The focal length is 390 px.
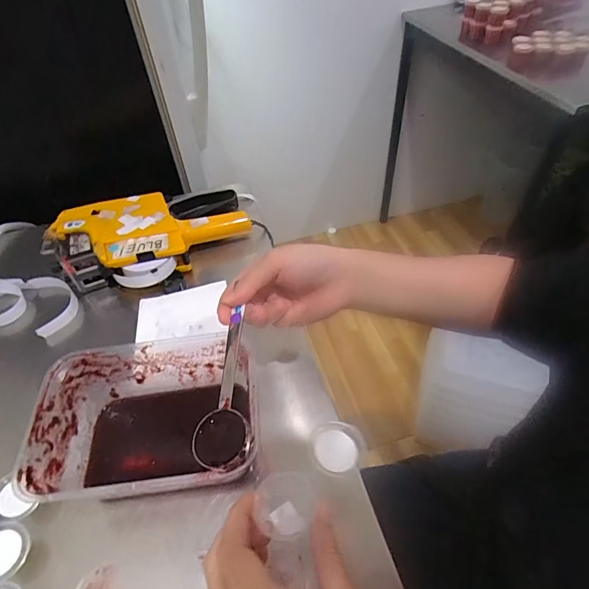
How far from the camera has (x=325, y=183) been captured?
155.7 centimetres

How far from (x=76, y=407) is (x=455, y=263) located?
377mm

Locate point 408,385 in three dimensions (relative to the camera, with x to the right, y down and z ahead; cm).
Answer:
(34.0, 27.1, 117.5)

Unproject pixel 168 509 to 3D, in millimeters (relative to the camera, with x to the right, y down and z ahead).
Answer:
(-104, 178, 326)

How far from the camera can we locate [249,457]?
27.6 centimetres

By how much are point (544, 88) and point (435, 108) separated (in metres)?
0.347

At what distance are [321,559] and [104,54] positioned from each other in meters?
0.623

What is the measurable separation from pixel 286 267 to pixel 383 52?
0.971 metres

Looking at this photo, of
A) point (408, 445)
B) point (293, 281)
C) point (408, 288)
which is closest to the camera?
point (293, 281)

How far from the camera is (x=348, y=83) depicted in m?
1.166

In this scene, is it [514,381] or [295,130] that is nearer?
[514,381]

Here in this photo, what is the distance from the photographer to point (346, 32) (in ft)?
3.266

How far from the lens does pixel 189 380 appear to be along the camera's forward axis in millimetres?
369

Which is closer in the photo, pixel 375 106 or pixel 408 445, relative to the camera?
pixel 408 445

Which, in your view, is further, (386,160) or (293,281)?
(386,160)

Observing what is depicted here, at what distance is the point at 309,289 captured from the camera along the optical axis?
1.105 ft

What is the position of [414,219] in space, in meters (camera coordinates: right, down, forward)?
(0.455, -0.284, 1.488)

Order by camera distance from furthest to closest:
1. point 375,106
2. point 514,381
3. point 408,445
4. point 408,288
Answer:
point 375,106 > point 408,445 > point 514,381 > point 408,288

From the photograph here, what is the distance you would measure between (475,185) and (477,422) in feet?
3.323

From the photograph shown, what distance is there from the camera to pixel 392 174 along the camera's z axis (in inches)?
58.34

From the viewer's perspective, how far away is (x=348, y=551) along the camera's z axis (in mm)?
429

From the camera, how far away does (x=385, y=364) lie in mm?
1171

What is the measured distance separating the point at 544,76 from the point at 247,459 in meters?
0.935
